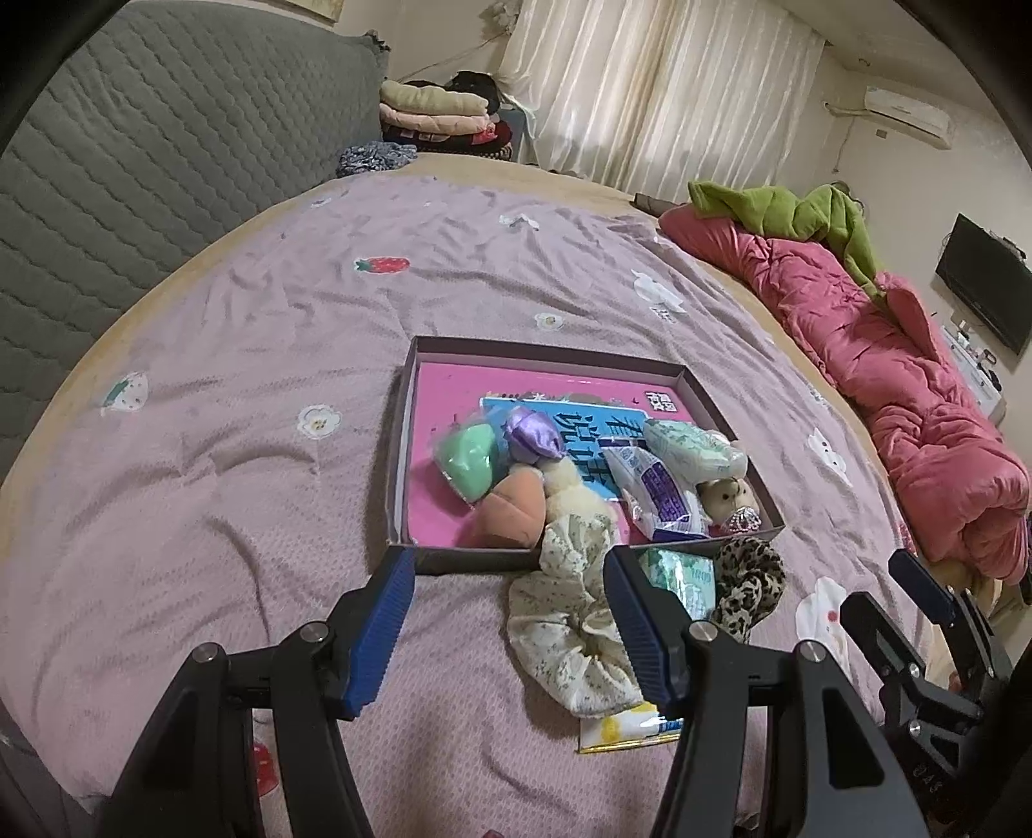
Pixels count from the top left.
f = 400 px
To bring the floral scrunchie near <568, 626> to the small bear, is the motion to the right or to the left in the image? Right
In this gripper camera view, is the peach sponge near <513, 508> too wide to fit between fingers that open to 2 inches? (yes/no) No
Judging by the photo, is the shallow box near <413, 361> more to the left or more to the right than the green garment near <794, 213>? Left
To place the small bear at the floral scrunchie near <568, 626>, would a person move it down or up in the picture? Down
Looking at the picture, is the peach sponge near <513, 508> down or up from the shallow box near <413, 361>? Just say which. Down
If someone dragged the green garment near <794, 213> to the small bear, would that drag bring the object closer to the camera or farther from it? Closer
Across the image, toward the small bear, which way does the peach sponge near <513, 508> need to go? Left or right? Right
